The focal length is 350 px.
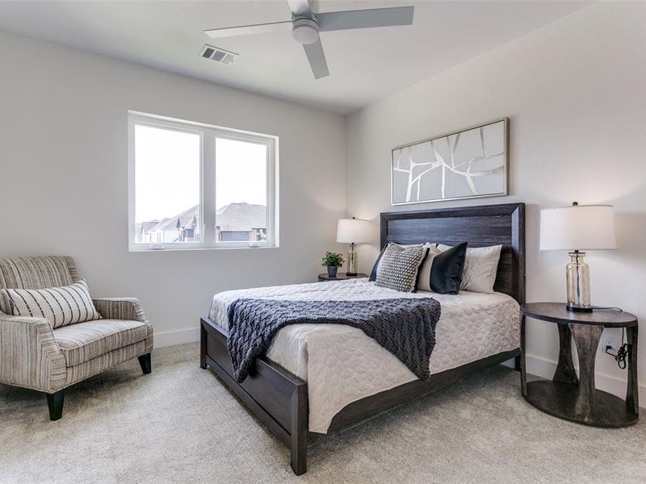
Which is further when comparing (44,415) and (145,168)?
(145,168)

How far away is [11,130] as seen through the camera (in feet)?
9.14

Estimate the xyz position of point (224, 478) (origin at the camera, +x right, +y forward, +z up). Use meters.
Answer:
(-0.44, 1.58, -1.06)

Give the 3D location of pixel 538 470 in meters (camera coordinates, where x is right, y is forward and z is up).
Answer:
(0.99, 1.64, -1.05)

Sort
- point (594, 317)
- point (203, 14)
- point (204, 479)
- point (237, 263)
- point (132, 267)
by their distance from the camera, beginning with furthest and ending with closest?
point (237, 263), point (132, 267), point (203, 14), point (594, 317), point (204, 479)

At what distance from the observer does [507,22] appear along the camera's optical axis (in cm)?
266

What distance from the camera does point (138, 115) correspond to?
3413mm

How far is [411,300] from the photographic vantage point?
2.36 meters

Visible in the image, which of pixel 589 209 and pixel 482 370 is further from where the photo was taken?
pixel 482 370

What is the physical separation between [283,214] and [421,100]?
196cm

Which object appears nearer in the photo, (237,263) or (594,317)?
(594,317)

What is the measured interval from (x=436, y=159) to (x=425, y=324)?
78.4 inches

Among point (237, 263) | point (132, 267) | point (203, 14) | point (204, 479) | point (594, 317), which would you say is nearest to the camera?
point (204, 479)

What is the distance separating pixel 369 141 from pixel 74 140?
3072 mm

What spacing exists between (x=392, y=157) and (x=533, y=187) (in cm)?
158

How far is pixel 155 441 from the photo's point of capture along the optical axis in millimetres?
1864

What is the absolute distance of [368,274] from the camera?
444 cm

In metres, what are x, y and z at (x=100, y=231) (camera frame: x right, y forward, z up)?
(-2.00, 3.17, 0.09)

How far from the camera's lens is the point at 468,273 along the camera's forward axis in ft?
9.67

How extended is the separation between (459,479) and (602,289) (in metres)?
1.73

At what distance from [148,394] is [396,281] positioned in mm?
2024

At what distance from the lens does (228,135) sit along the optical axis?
3.96 m

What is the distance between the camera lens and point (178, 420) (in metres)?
2.08
